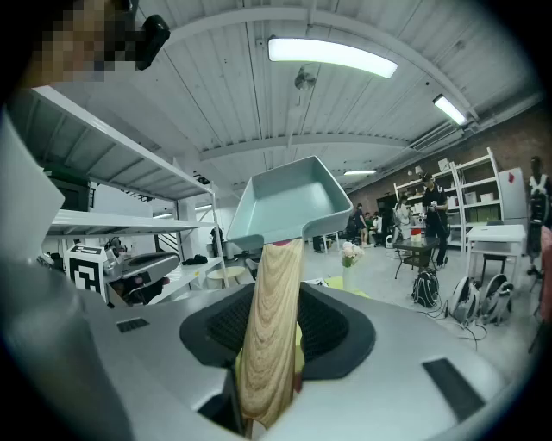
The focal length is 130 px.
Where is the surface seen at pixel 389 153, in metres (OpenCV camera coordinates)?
(3.427, -2.032, 2.988)

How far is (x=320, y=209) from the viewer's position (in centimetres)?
17.2

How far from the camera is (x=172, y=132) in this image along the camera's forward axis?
1362 mm

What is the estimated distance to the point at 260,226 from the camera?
185 millimetres

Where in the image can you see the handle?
[271, 327]

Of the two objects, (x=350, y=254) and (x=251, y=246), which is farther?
(x=350, y=254)

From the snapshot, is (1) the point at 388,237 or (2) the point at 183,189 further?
(1) the point at 388,237

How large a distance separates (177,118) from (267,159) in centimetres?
209.5

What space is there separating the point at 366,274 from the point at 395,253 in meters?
1.494

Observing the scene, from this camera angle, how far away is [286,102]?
1.423 meters

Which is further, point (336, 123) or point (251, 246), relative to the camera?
point (336, 123)

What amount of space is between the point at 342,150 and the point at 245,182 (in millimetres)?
3057

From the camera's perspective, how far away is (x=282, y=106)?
4.908 feet

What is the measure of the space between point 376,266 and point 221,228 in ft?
17.567

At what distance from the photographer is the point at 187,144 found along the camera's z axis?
1716 mm

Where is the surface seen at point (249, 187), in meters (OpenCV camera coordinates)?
(-0.049, -0.059, 0.227)

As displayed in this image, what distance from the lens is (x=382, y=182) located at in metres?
4.159

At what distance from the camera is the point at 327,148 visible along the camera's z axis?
2.766m

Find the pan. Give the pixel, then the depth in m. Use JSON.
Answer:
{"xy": [284, 202], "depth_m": 0.216}
